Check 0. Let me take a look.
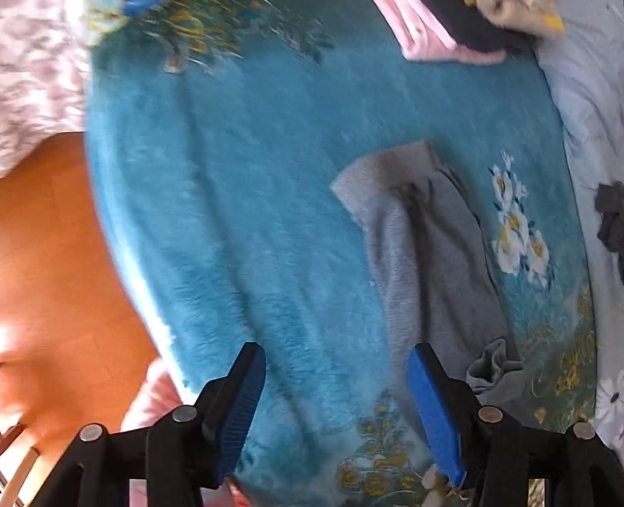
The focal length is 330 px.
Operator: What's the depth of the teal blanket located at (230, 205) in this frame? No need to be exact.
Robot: 30 centimeters.
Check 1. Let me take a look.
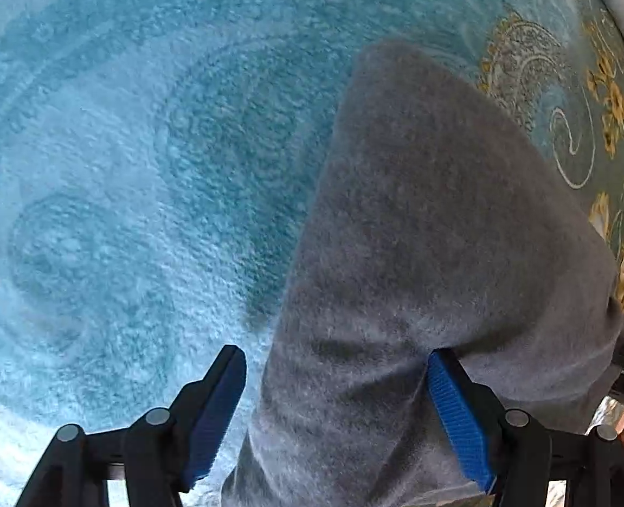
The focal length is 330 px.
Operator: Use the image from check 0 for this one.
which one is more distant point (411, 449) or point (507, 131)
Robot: Point (507, 131).
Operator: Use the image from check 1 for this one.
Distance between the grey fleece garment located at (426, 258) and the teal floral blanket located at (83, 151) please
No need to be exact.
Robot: 12 centimeters.
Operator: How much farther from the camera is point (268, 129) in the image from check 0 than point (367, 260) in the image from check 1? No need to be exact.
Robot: 20 centimeters.
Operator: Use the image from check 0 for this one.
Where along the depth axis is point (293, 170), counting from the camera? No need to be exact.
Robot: 32 centimeters.
